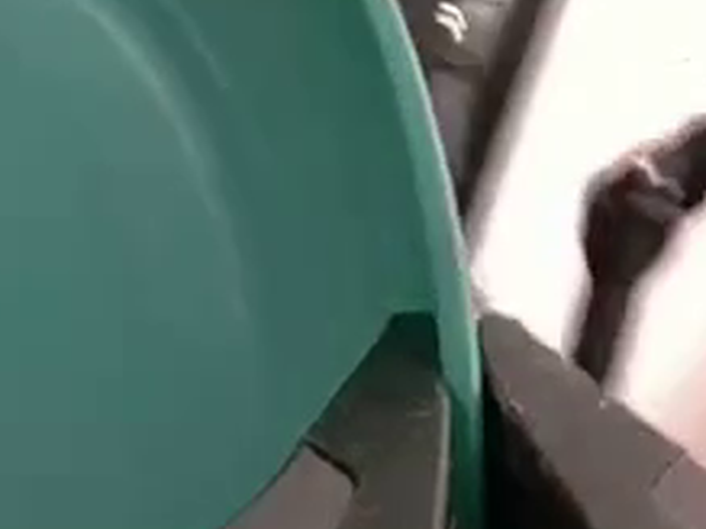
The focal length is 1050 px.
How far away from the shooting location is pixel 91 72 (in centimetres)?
14.0

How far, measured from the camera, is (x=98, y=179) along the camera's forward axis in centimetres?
14.0

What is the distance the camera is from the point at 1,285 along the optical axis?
146 mm

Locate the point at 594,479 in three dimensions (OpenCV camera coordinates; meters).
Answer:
(0.016, 0.014, 0.071)

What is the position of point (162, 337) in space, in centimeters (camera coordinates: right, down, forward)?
(-2.5, 0.9, 13.8)

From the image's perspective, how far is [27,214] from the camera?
144 mm

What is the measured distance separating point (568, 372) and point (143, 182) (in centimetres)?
6.9

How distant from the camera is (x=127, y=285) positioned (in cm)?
14.0

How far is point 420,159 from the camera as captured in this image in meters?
0.100

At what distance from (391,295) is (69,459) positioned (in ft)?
0.179

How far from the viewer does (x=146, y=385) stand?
5.47 inches

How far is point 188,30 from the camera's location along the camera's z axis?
13.2 cm

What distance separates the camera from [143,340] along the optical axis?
0.455 feet

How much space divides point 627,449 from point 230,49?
0.248 feet

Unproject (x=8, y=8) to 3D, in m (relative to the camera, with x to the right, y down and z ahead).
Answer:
(-0.049, -0.036, 0.144)
